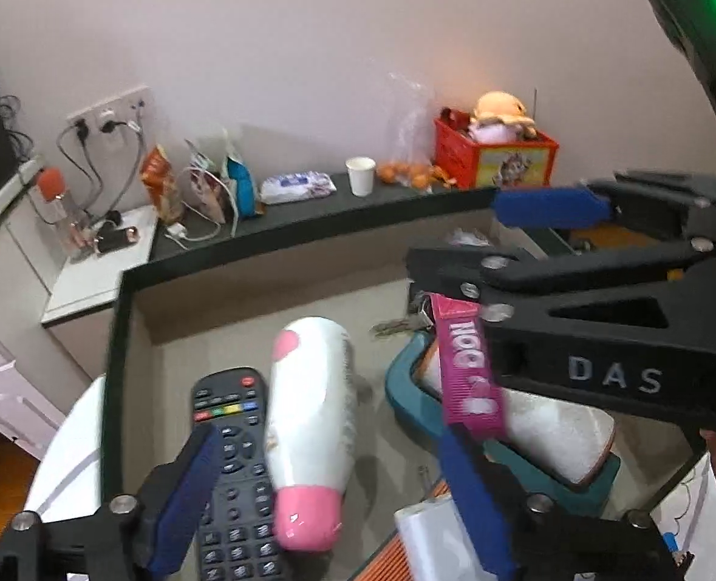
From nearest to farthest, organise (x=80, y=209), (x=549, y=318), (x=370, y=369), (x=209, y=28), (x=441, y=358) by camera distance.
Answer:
(x=549, y=318), (x=441, y=358), (x=370, y=369), (x=209, y=28), (x=80, y=209)

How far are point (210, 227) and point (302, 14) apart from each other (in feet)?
1.983

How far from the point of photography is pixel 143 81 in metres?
0.726

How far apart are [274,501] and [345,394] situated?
59mm

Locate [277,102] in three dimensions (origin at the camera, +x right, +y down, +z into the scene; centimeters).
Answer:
(-19.8, -49.8, 88.0)

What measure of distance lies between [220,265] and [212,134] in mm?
825

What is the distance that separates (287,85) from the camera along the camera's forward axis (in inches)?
33.72

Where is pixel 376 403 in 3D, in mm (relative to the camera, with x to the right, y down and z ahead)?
(11, 62, 199)

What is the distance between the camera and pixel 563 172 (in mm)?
1249

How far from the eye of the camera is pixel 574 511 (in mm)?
128

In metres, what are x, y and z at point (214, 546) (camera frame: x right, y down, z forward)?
(-0.062, 0.112, 0.127)

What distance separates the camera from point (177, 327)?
9.17 inches

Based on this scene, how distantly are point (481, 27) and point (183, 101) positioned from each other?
33.00 inches

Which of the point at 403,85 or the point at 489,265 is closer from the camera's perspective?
the point at 489,265

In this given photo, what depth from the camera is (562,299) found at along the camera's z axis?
0.079 metres

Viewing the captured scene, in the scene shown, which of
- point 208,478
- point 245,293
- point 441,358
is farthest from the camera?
point 245,293

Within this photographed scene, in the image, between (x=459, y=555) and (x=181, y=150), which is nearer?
(x=459, y=555)

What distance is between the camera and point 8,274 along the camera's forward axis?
0.549 m

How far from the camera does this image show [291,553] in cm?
13.2

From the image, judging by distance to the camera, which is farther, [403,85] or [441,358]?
[403,85]

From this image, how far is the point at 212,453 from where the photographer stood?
0.102 metres

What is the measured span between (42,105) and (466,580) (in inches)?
46.89

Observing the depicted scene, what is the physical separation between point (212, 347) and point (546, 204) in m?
0.210
